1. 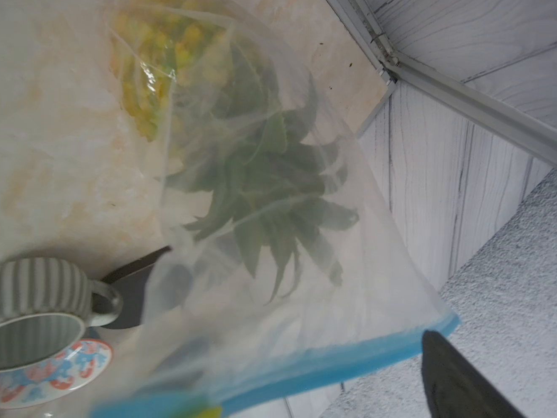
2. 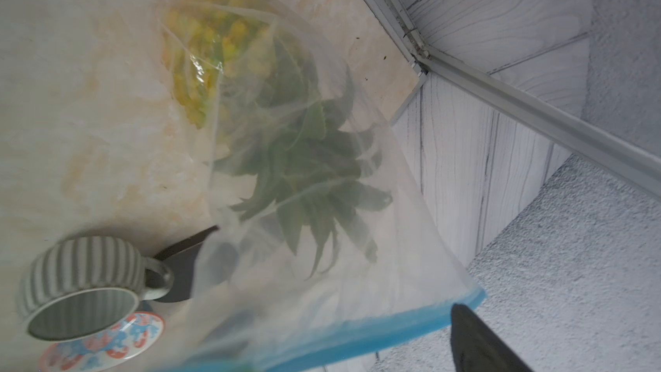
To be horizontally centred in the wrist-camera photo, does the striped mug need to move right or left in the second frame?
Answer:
right
